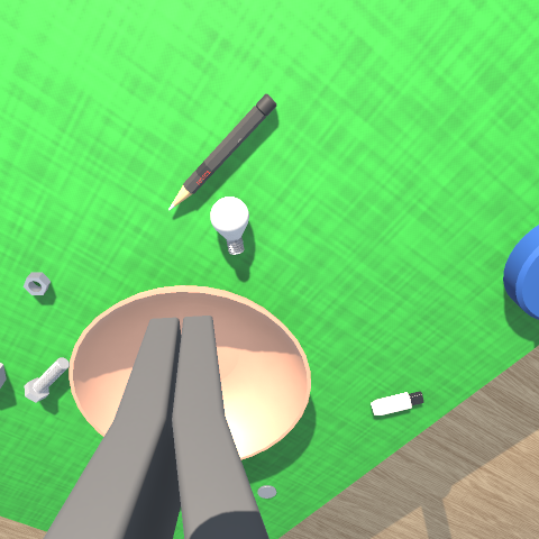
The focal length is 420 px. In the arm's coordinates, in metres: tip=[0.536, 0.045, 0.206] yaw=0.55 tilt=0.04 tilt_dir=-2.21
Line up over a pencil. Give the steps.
Pencil: pixel (226, 148)
Where the gripper would land: (218, 141)
Offset right in the picture ≈ 0.005 m
Offset up in the picture ≈ -0.003 m
Picture right, in the arm's axes = (cos(yaw), sin(yaw)) = (cos(0.55), sin(0.55)) = (0.853, 0.523)
Picture up, in the arm's axes = (-sin(yaw), cos(yaw)) = (-0.523, 0.853)
Move = offset right × picture right + offset up × picture up = 0.005 × (0.853, 0.523) + (-0.003) × (-0.523, 0.853) = (0.006, 0.000) m
Goal = tip + move = (0.536, 0.045) + (0.006, 0.000) = (0.542, 0.045) m
Length of the move = √(0.006² + 0.000²) = 0.006 m
Lined up already (within 0.02 m)? 0.006 < 0.02, so yes
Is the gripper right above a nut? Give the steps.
Nut: pixel (33, 286)
Where the gripper would land: (218, 141)
Offset right in the picture ≈ -0.153 m
Offset up in the picture ≈ -0.107 m
Picture right, in the arm's axes = (cos(yaw), sin(yaw)) = (cos(0.55), sin(0.55)) = (0.853, 0.523)
Picture up, in the arm's axes = (-sin(yaw), cos(yaw)) = (-0.523, 0.853)
Move = offset right × picture right + offset up × picture up = -0.153 × (0.853, 0.523) + (-0.107) × (-0.523, 0.853) = (-0.075, -0.171) m
Goal = tip + move = (0.536, 0.045) + (-0.075, -0.171) = (0.461, -0.126) m
Length of the move = √((-0.075)² + (-0.171)²) = 0.187 m
Lined up (within 0.02 m)? 0.187 ≥ 0.02, so no
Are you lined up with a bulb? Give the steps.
Bulb: pixel (230, 221)
Where the gripper would land: (218, 141)
Offset right in the picture ≈ 0.007 m
Offset up in the picture ≈ -0.048 m
Picture right, in the arm's axes = (cos(yaw), sin(yaw)) = (cos(0.55), sin(0.55)) = (0.853, 0.523)
Picture up, in the arm's axes = (-sin(yaw), cos(yaw)) = (-0.523, 0.853)
Move = offset right × picture right + offset up × picture up = 0.007 × (0.853, 0.523) + (-0.048) × (-0.523, 0.853) = (0.031, -0.037) m
Goal = tip + move = (0.536, 0.045) + (0.031, -0.037) = (0.567, 0.008) m
Length of the move = √(0.031² + (-0.037)²) = 0.048 m
Lined up (within 0.02 m)? 0.048 ≥ 0.02, so no
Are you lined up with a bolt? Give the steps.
Bolt: pixel (42, 383)
Where the gripper would land: (218, 141)
Offset right in the picture ≈ -0.167 m
Offset up in the picture ≈ -0.201 m
Picture right, in the arm's axes = (cos(yaw), sin(yaw)) = (cos(0.55), sin(0.55)) = (0.853, 0.523)
Picture up, in the arm's axes = (-sin(yaw), cos(yaw)) = (-0.523, 0.853)
Move = offset right × picture right + offset up × picture up = -0.167 × (0.853, 0.523) + (-0.201) × (-0.523, 0.853) = (-0.037, -0.259) m
Goal = tip + move = (0.536, 0.045) + (-0.037, -0.259) = (0.499, -0.214) m
Length of the move = √((-0.037)² + (-0.259)²) = 0.262 m
Lined up (within 0.02 m)? 0.262 ≥ 0.02, so no
